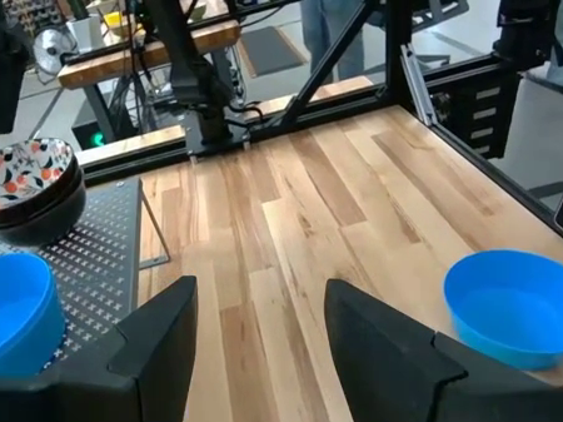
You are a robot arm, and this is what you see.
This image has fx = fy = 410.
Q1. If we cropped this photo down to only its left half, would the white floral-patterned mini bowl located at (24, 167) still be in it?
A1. yes

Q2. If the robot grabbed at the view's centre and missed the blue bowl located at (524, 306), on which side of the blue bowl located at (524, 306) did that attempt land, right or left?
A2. left

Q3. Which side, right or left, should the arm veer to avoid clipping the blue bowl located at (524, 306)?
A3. left

